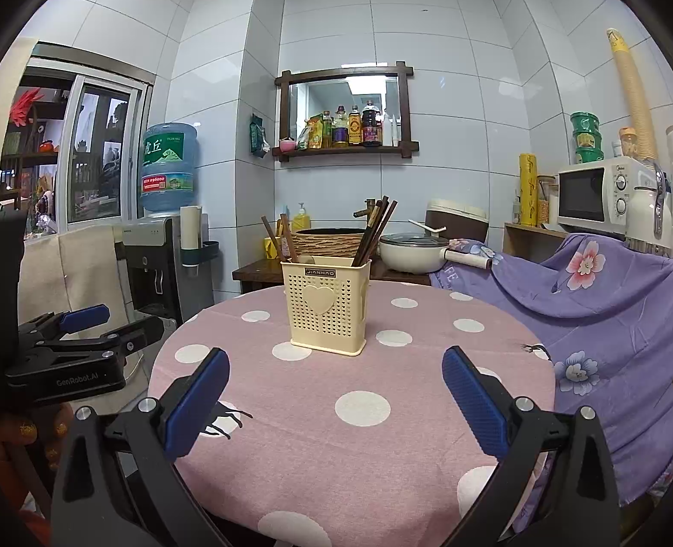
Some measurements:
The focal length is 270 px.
1. Along the viewing direction, how far away is the white pot at column 415, row 252? Roughly is fine.
0.92 meters
2. does the point at column 414, row 84 sit further than 0.7 meters away from the lens
(Y/N)
Y
3. Range to the point at column 126, row 373? Roughly is fine.
0.90 meters
4. Guess how far the point at column 224, row 177 is from the lens. Roughly is fine.
1.05 meters
5. Range to the point at column 195, row 176? Roughly is fine.
1.08 meters
